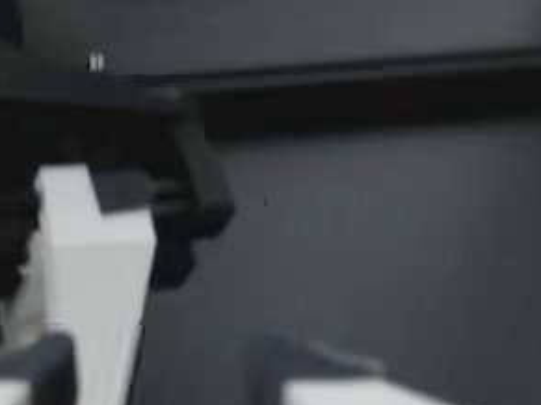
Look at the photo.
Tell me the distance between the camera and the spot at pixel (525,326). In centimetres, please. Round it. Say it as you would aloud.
forty-seven centimetres
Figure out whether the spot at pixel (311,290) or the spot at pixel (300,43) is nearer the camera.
the spot at pixel (311,290)
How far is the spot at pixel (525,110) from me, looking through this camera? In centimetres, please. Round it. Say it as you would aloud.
fifty-eight centimetres
